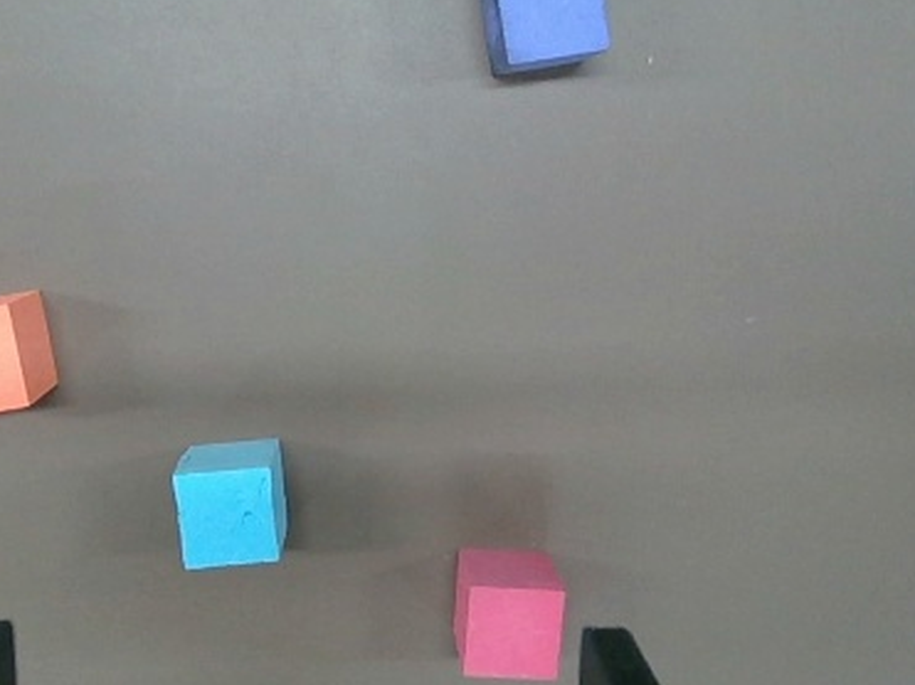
**Grasp planning: width of the blue block at [233, 503]?**
About 63 mm.

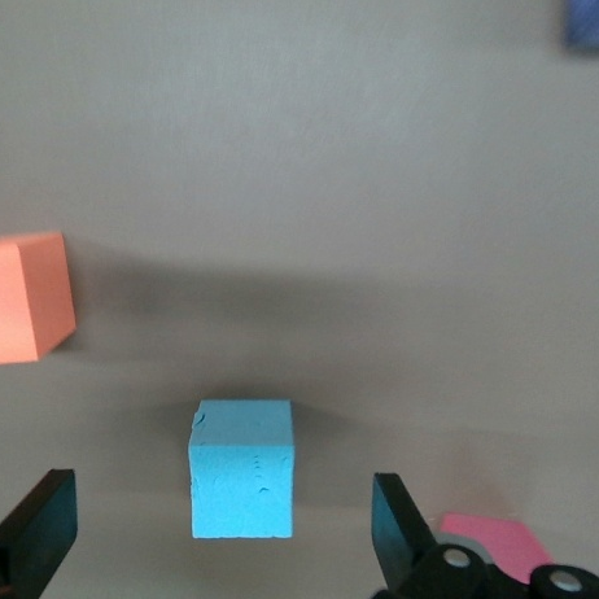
**Grasp planning: width of the resting block at [241, 450]?**
About 56 mm.

